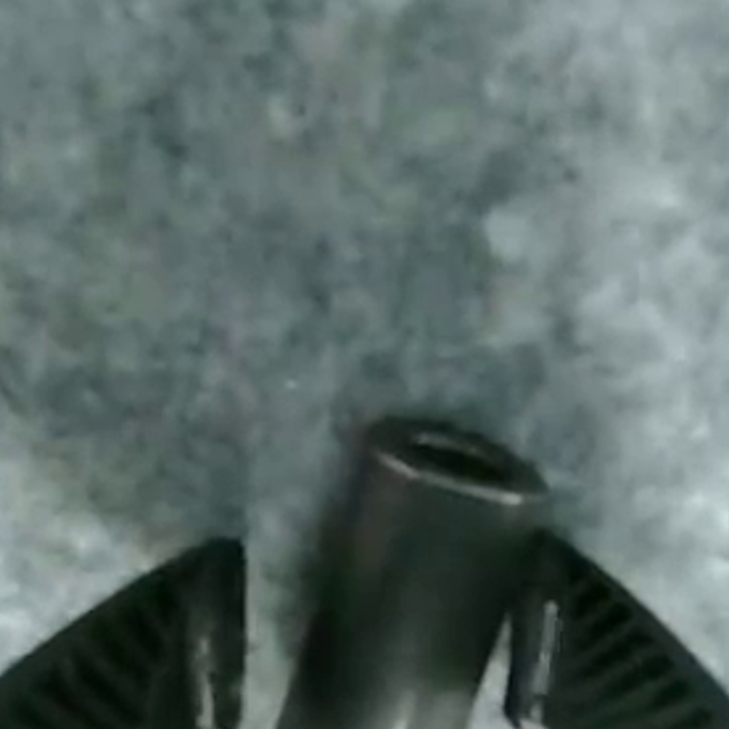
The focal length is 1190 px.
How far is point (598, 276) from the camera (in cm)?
11.1
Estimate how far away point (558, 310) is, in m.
0.112
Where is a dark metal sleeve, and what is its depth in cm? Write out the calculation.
Pixel: (408, 606)
Edges: (316, 586), (492, 652)
Size in the image = sqrt((492 - 316)^2 + (652 - 586)^2) = 188 px
Physical size ≈ 1.8 cm
Distance = focal length * physical size / size in the image = 1190 * 1.8 / 188 = 11.4 cm
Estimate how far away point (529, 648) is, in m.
0.110
